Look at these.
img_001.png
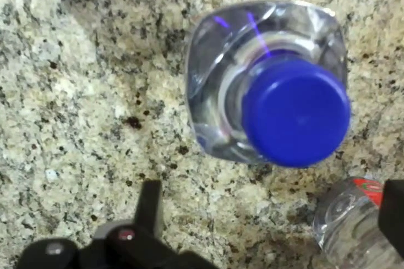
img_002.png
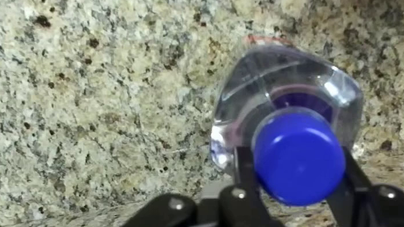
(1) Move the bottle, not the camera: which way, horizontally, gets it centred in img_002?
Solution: Left.
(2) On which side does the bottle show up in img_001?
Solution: Right.
